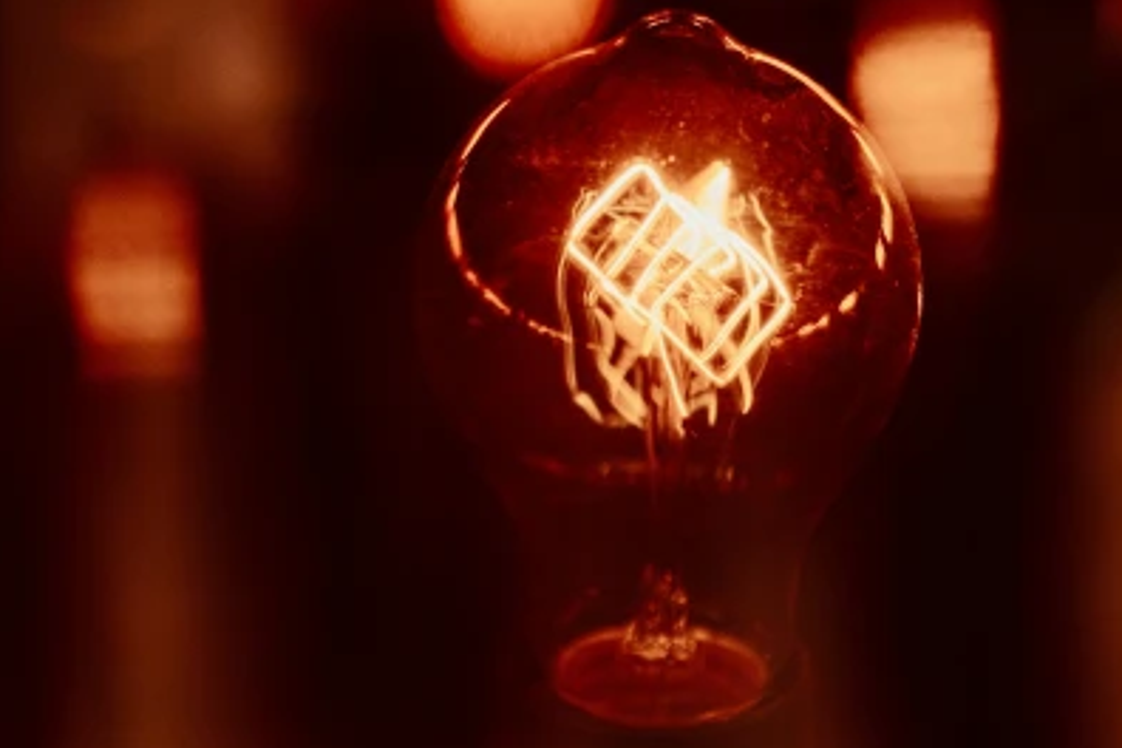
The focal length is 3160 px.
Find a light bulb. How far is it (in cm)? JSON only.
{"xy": [667, 349], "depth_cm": 39.7}
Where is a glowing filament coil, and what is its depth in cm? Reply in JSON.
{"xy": [670, 296], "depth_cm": 39.1}
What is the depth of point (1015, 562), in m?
0.593
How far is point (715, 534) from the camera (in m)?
0.416
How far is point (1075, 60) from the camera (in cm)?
49.8
